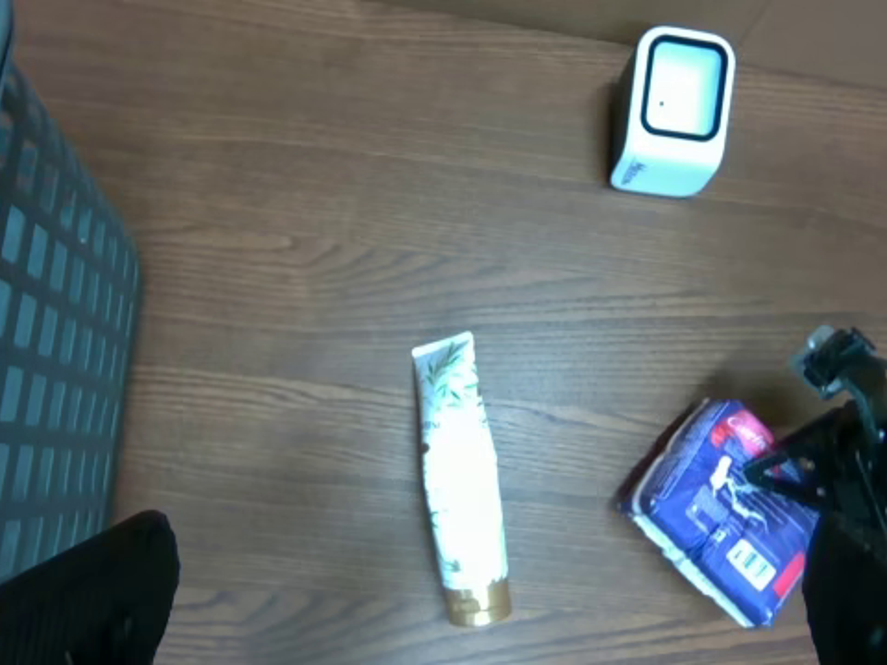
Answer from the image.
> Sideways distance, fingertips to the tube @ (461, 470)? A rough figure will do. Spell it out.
Left: sixteen millimetres.
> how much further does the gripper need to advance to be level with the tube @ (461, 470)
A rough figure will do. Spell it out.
Two hundred eighty millimetres.
